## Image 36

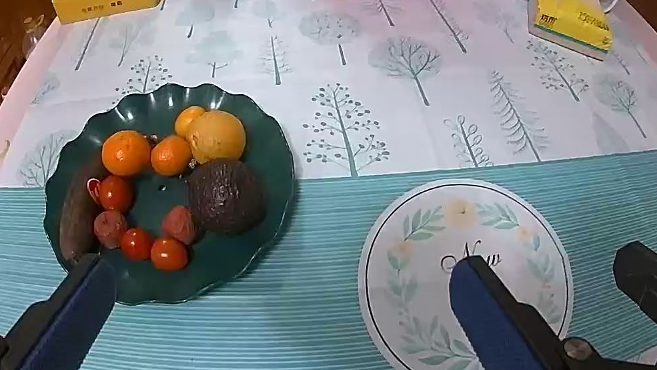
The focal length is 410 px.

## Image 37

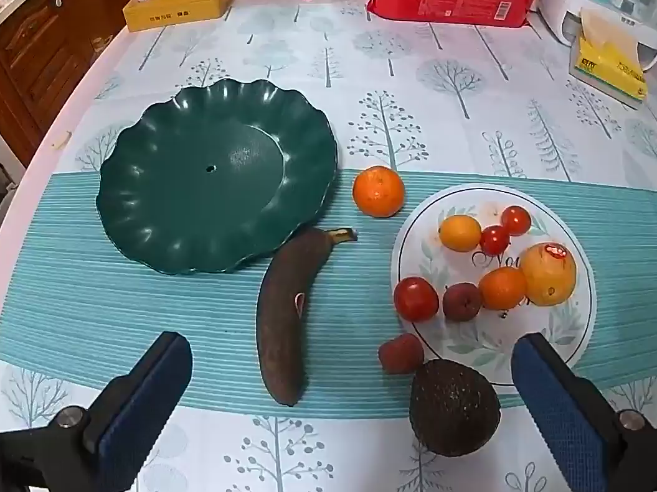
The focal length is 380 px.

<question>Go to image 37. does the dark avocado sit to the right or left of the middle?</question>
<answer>right</answer>
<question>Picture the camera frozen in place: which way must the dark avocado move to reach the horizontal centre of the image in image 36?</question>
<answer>right</answer>
